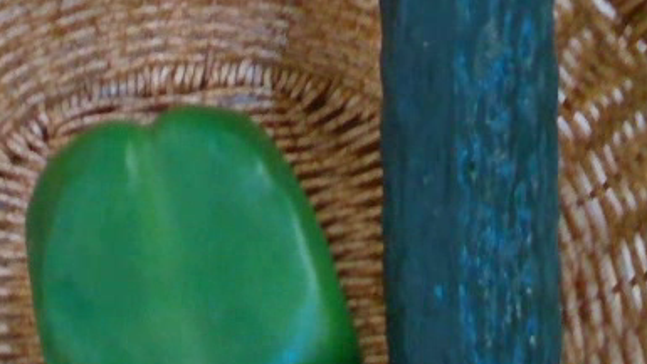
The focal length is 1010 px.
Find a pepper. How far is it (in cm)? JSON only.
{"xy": [197, 334], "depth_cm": 20.8}
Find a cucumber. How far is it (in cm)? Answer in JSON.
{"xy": [469, 69], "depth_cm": 16.4}
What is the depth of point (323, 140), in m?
0.290
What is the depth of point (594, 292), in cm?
26.7
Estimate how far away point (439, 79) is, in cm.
16.6
